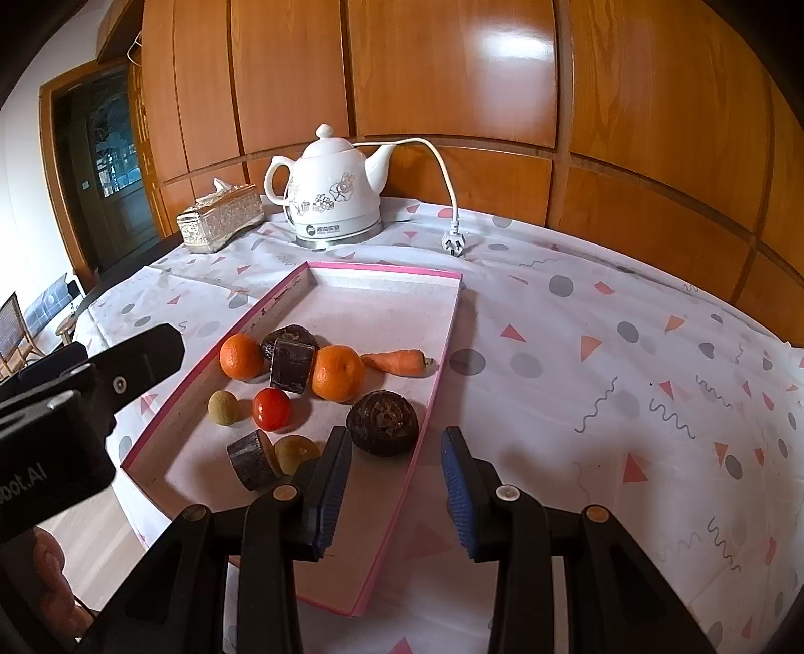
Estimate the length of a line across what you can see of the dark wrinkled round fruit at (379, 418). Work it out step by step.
True size ≈ 4.3 cm
Edge pixels: (369, 393), (396, 455)
Size in the image = √((396 - 369)² + (455 - 393)²) = 68 px
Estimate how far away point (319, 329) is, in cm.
29.1
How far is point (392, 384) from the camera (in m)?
0.234
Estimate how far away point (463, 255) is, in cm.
40.8
